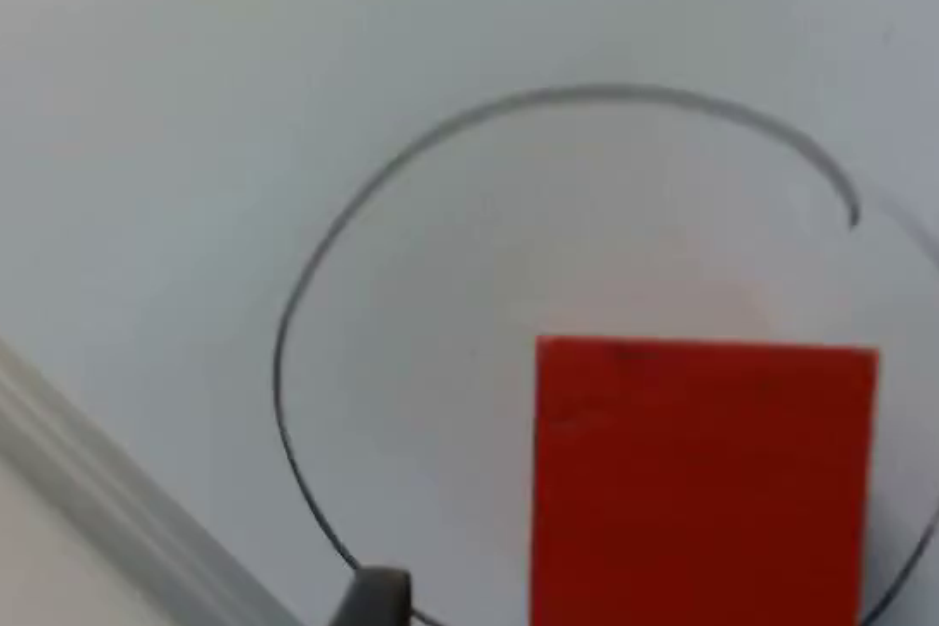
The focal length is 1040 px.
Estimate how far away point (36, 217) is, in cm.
21.0
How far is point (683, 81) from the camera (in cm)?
19.6
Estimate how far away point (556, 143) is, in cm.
20.0
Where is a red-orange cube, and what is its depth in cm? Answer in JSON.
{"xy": [700, 468], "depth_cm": 15.6}
